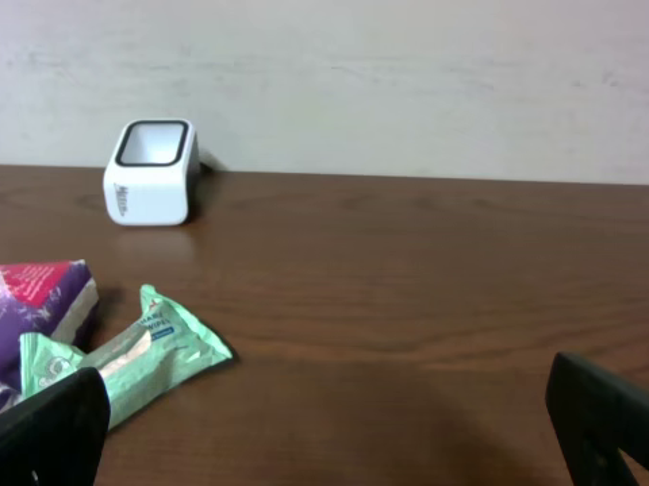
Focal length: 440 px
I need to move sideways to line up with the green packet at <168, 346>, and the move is 9 cm left.
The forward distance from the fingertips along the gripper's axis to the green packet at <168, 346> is 15 cm.
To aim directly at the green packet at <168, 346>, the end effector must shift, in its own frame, down.
